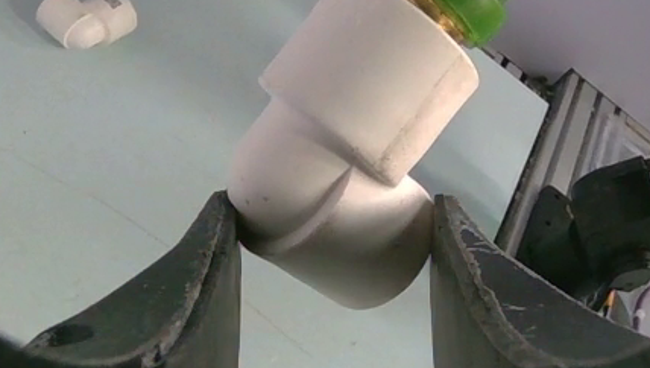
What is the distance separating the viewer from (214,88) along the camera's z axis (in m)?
0.553

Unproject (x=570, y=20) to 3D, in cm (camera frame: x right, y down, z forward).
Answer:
(29.7, -19.8, 76.1)

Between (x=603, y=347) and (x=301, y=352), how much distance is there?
41.9 centimetres

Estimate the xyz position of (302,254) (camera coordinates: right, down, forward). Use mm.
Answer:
(-4, 14, 131)

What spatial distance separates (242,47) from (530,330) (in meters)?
0.543

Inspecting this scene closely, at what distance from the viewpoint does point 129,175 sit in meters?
0.483

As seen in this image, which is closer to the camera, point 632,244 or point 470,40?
point 470,40

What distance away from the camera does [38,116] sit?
47.5 centimetres

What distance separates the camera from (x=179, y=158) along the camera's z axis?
0.507 m

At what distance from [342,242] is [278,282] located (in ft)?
1.209

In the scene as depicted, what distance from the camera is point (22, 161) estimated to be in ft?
1.489

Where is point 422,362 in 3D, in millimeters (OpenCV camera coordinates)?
(76, 136, 511)

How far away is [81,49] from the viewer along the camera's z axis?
51.6 cm

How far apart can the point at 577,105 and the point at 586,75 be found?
2.31 inches

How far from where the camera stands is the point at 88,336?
0.247 ft

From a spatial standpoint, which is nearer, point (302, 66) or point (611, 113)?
point (302, 66)

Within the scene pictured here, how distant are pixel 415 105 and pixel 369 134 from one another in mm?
10

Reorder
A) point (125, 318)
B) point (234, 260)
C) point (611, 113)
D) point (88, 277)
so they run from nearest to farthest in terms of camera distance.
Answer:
point (125, 318) → point (234, 260) → point (88, 277) → point (611, 113)

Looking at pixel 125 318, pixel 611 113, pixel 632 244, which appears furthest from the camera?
pixel 611 113

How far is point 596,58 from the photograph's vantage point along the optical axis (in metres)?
0.777

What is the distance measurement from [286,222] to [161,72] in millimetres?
440

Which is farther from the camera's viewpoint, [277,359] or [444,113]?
[277,359]

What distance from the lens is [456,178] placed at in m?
0.623
